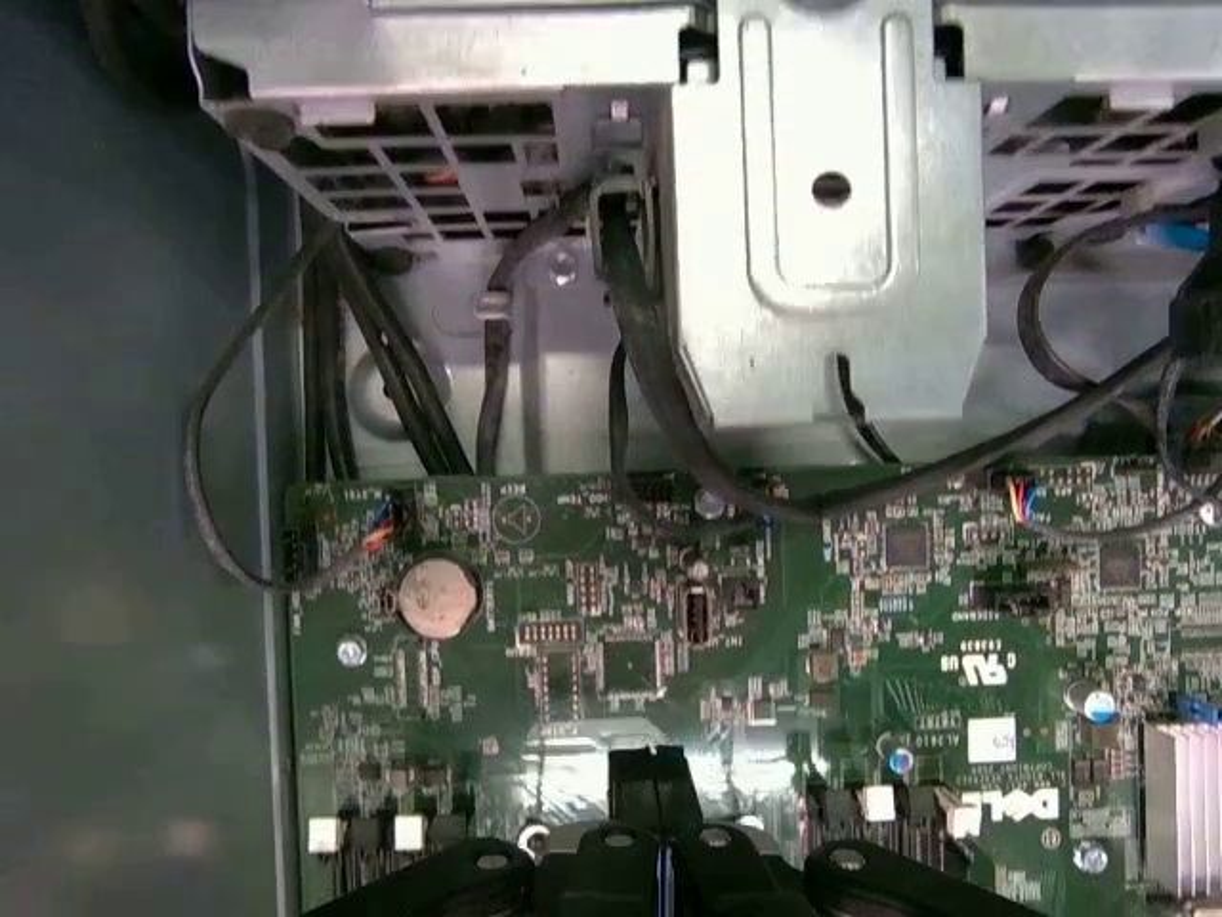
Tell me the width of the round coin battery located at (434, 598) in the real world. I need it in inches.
0.8 inches
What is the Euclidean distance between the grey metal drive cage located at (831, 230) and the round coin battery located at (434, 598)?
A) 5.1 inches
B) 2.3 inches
A)
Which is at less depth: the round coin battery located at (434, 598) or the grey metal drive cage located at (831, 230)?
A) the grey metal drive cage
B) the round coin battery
A)
